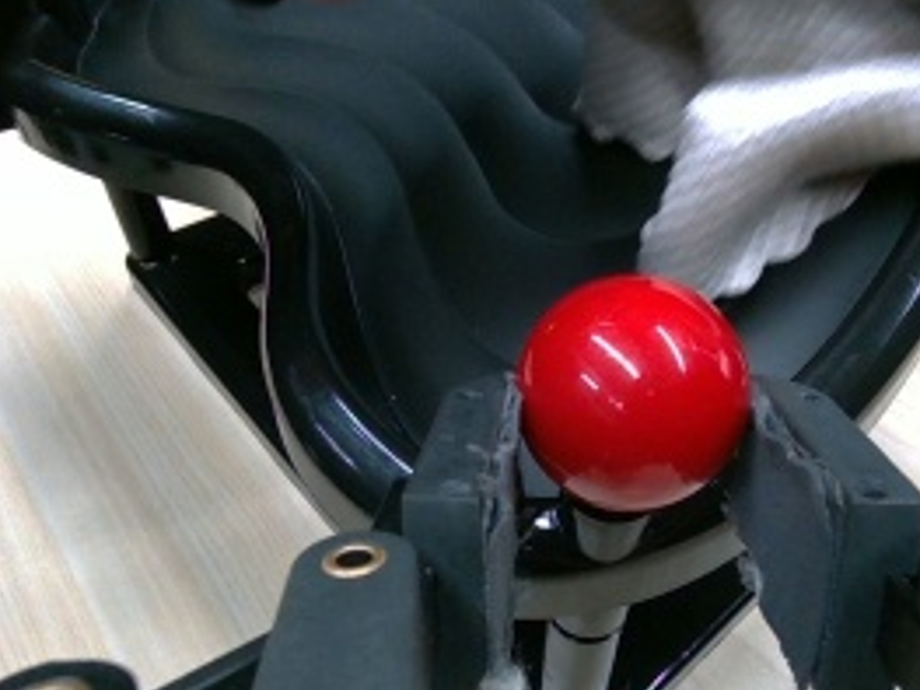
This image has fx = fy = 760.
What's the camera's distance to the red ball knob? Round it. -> 3 inches
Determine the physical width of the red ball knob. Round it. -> 1 inch
